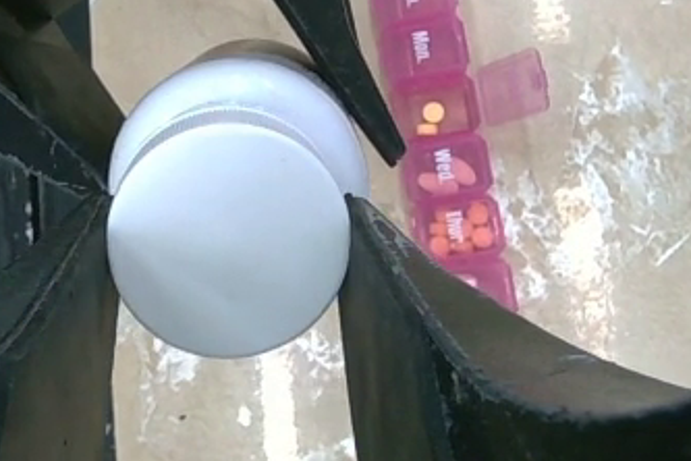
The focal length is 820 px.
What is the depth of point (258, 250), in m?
0.131
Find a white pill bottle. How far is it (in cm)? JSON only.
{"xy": [237, 160], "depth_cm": 12.9}
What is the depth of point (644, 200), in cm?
37.1
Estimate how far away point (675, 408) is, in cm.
4.0
